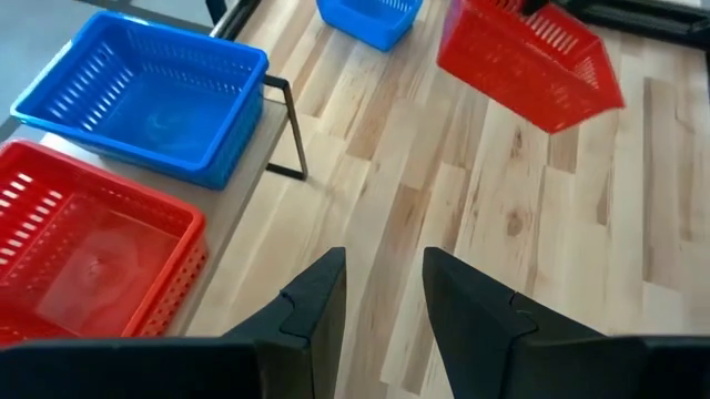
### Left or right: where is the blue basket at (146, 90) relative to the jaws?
left

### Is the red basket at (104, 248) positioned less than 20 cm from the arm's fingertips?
no

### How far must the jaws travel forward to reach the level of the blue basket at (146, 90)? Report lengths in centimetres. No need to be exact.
25 cm

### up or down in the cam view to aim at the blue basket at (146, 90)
up

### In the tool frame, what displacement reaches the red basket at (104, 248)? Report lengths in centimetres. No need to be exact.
21 cm to the left; 7 cm down; 15 cm forward

